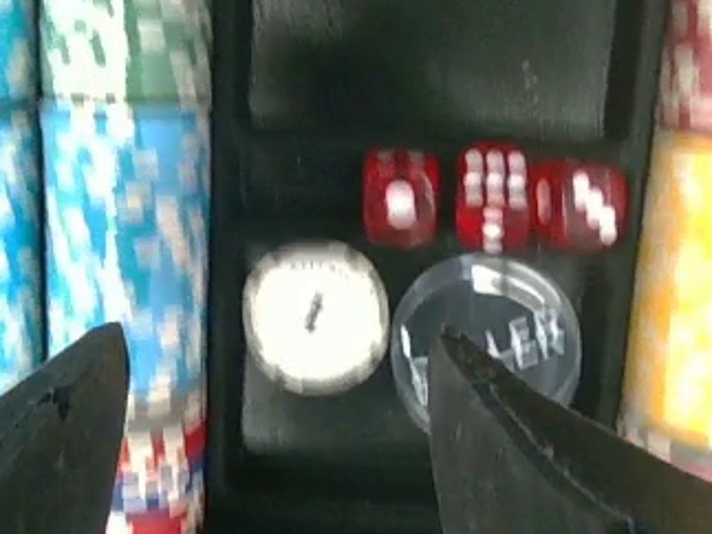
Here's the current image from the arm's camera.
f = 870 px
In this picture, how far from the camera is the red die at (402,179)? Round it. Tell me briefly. From the lens, the red die at (402,179) is about 8 in away.
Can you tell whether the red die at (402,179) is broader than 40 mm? no
